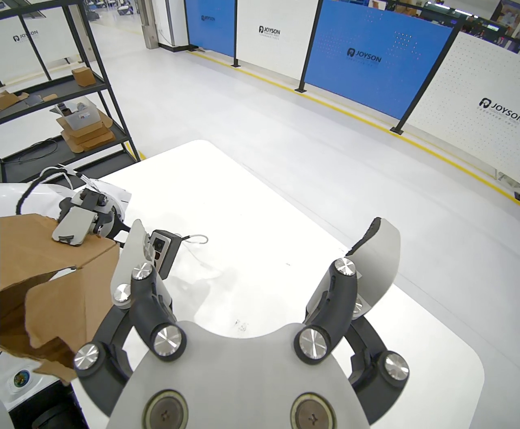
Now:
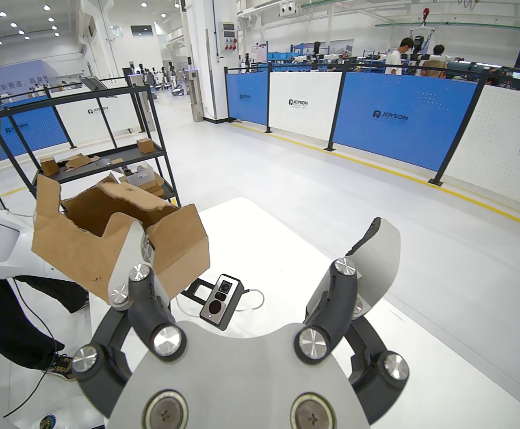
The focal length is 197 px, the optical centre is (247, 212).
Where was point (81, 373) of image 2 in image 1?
on the gripper
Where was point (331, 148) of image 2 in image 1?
[302, 88]
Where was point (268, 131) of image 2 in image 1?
[235, 64]
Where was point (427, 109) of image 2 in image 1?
[402, 53]
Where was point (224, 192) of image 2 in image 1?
[186, 136]
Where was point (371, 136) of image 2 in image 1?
[344, 78]
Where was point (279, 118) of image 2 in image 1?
[248, 49]
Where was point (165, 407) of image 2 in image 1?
on the gripper
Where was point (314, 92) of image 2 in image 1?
[287, 19]
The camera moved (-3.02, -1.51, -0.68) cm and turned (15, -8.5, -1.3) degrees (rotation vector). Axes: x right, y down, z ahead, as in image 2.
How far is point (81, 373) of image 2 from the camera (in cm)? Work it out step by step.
Same point in image 1: it moves with the camera, so can't triangulate
Depth by eye ≈ 6.2 cm
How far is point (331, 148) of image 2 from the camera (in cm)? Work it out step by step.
Same point in image 1: (302, 88)
Lens distortion: too large to triangulate
Depth by eye ≈ 298.2 cm
